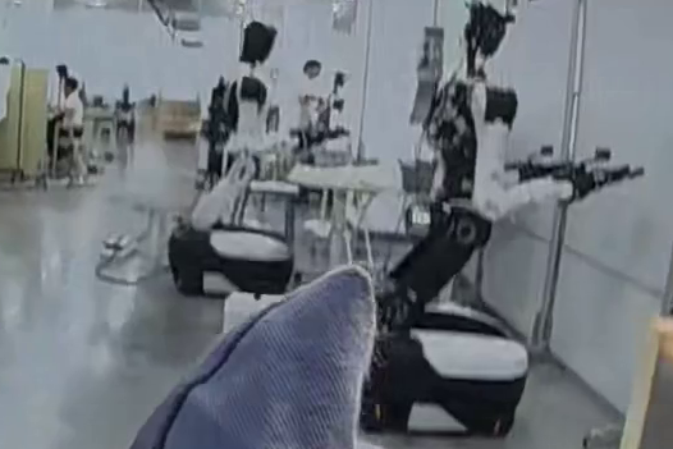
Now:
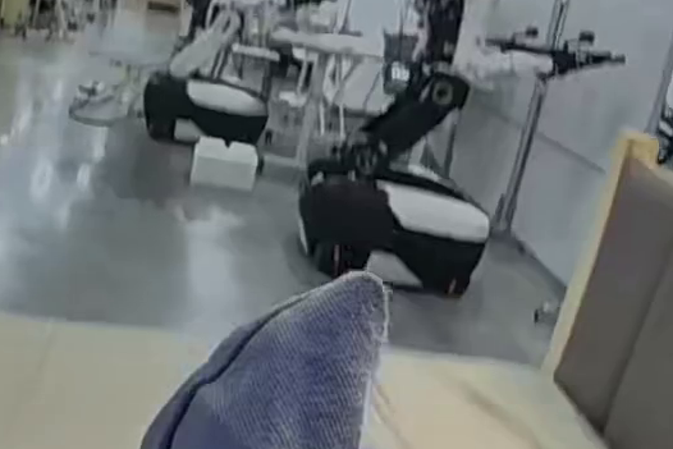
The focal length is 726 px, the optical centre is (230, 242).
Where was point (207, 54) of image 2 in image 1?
[227, 201]
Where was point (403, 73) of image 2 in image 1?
[424, 214]
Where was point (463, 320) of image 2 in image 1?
out of view
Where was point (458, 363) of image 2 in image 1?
out of view
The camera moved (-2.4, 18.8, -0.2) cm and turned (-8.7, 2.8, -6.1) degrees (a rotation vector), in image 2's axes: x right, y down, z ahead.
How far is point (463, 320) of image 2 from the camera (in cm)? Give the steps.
Same point in image 1: out of view, so can't triangulate
Estimated depth ≈ 245.0 cm
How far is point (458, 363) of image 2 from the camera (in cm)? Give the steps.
Same point in image 1: out of view, so can't triangulate
Estimated depth ≈ 101.8 cm
